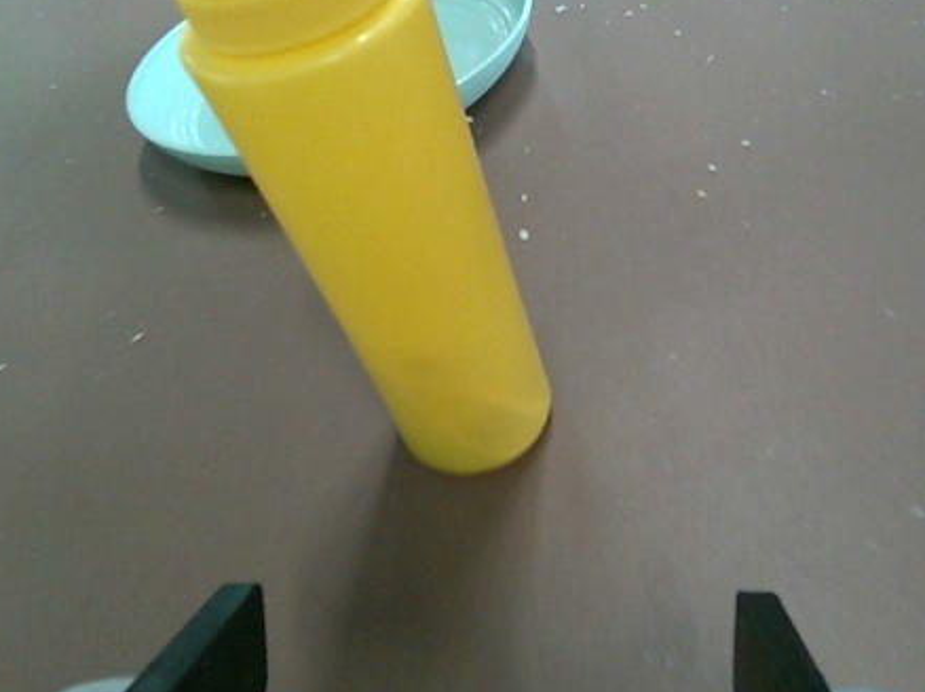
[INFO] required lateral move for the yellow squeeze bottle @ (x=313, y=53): left
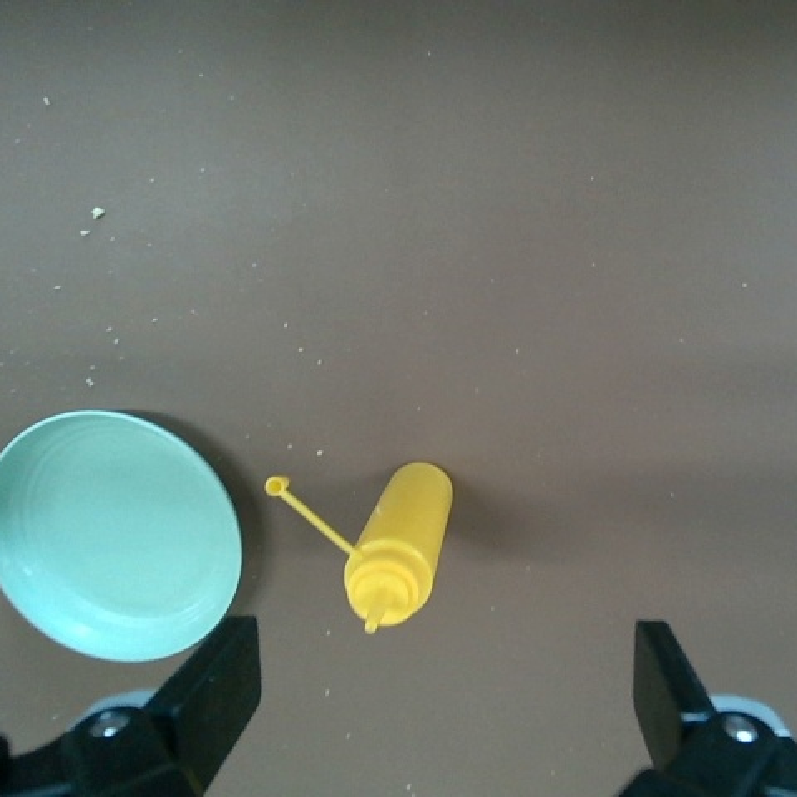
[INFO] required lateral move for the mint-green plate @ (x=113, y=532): left
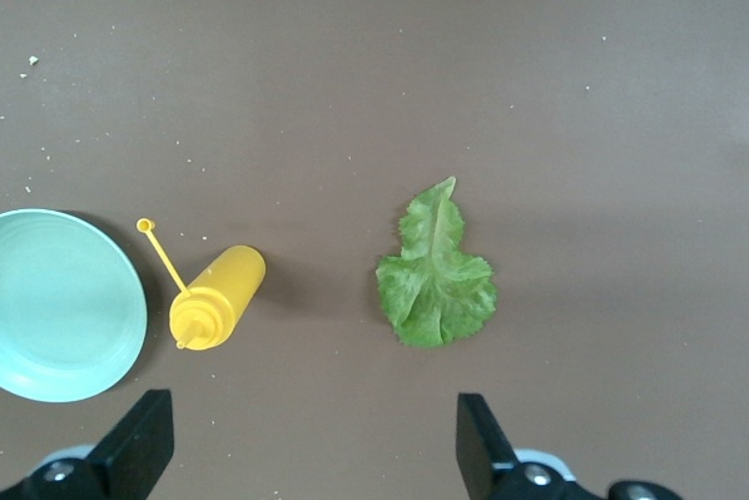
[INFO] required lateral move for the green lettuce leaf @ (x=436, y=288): right
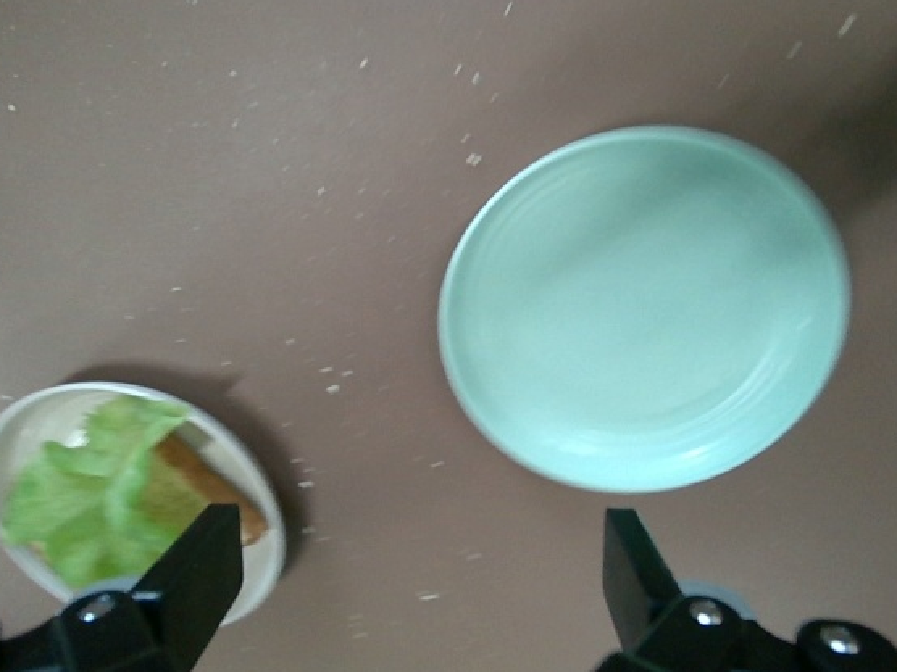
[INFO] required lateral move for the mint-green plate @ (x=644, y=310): right
